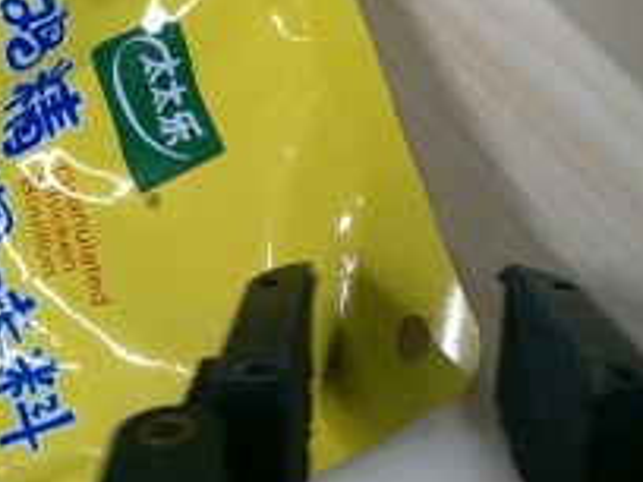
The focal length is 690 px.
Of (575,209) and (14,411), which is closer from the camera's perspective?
(575,209)

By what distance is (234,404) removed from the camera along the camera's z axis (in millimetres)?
69

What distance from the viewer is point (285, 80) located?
127 mm

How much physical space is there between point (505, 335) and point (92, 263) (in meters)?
0.081

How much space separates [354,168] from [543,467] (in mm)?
56

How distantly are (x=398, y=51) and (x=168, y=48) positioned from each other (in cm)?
4.5

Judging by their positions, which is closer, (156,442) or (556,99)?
(156,442)

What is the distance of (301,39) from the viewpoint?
127mm

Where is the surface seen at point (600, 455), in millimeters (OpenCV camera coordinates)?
(28, 21, 67)

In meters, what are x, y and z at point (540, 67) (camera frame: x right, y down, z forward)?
(0.038, -0.030, 0.120)

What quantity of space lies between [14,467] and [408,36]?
0.114 metres

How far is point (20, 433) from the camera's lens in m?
0.134

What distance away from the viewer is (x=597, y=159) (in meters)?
0.113

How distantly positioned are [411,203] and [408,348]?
21mm

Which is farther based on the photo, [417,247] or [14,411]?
[14,411]

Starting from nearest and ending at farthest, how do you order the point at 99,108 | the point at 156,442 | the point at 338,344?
the point at 156,442, the point at 338,344, the point at 99,108

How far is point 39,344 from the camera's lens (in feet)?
0.440

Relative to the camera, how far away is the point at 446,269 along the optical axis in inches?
3.76

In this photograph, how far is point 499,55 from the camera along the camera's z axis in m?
0.123

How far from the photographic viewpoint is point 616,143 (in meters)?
0.112

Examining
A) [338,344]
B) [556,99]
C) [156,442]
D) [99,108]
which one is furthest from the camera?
[99,108]

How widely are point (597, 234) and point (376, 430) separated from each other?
0.161 feet

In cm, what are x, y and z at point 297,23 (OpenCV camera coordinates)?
(-0.4, -4.0, 12.8)
